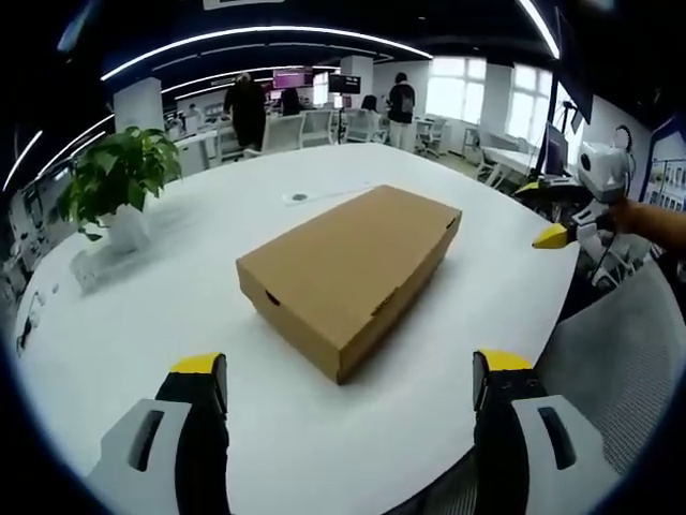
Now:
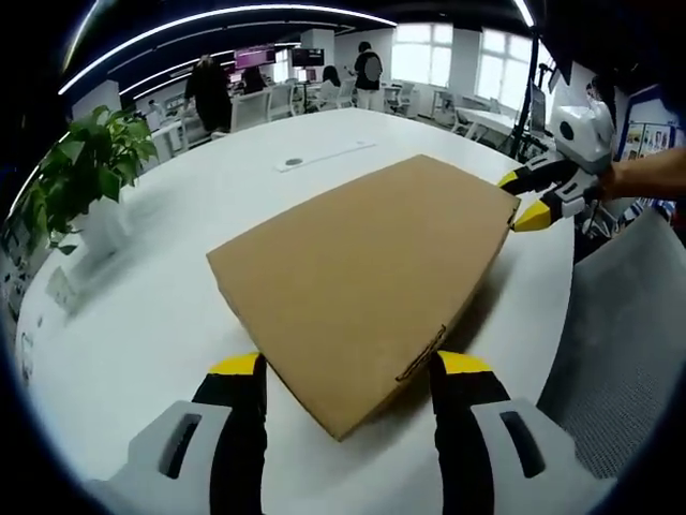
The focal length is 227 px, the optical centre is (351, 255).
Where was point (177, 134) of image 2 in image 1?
[212, 143]
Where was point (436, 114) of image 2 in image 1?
[467, 152]
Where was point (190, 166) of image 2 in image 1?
[214, 184]
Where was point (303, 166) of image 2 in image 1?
[307, 202]
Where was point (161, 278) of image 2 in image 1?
[170, 279]
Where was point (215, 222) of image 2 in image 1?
[222, 242]
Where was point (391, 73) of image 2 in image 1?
[426, 107]
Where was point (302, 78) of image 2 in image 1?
[338, 105]
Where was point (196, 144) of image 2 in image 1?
[229, 156]
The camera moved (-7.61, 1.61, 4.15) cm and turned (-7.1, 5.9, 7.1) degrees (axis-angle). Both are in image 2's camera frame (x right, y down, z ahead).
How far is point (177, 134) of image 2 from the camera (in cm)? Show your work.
Same point in image 1: (212, 143)
Lens distortion: too large to triangulate
Depth by eye ≈ 203.3 cm
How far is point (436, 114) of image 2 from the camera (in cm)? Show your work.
Same point in image 1: (467, 152)
Lens distortion: too large to triangulate
Depth by eye ≈ 401.5 cm
